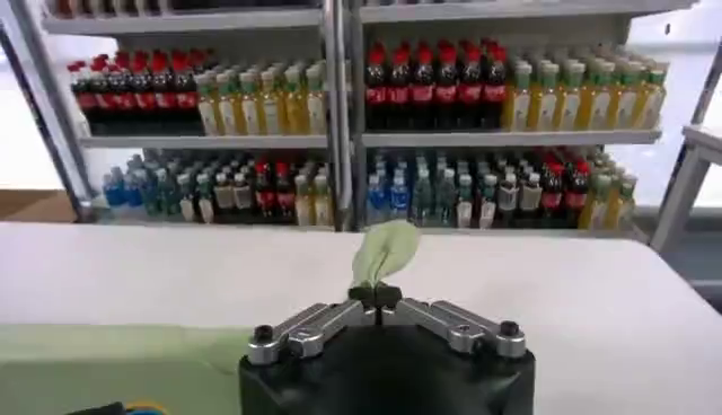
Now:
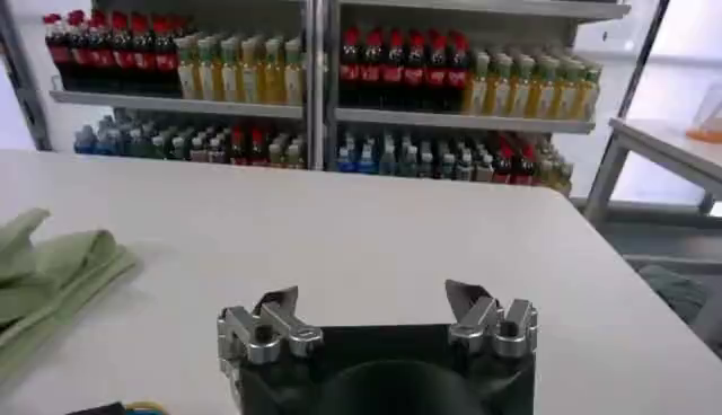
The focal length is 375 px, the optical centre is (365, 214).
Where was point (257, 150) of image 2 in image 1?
[282, 183]
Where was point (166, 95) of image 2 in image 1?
[188, 133]
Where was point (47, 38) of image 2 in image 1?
[73, 86]
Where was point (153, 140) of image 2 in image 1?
[179, 178]
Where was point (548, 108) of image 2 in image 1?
[604, 118]
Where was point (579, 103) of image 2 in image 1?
[640, 109]
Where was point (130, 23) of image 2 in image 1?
[151, 62]
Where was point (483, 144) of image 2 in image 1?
[527, 160]
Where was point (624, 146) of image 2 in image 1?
[703, 158]
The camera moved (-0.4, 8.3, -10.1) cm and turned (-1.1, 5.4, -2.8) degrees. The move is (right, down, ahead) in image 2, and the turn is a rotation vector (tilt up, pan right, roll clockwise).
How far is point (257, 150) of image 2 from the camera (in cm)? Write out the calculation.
Same point in image 1: (282, 183)
Lens distortion: small
With the camera's turn undone = (282, 183) rotated by (1.1, -5.4, 2.8) degrees = (246, 170)
Shift in y = 170 - 150 = 20 px
Pixels from centre = 170 - 214 = -44 px
Depth = (focal length * move down - pixels from centre * move ahead) / shift = (375 * 8.3 - (-44) * (-10.1)) / 20 = (3112.5 - 444.4) / 20 = 2668.1 / 20 = 133.4 cm
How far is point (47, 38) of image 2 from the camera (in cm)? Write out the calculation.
Same point in image 1: (73, 86)
Lens distortion: small
With the camera's turn undone = (73, 86) rotated by (1.1, -5.4, 2.8) degrees = (17, 50)
Shift in x = 17 - 47 = -30 px
Pixels from centre = 17 - 365 = -348 px
Depth = (focal length * move right - pixels from centre * move ahead) / shift = (375 * (-0.4) - (-348) * (-10.1)) / (-30) = (-150 - 3514.8) / (-30) = -3664.8 / (-30) = 122.2 cm
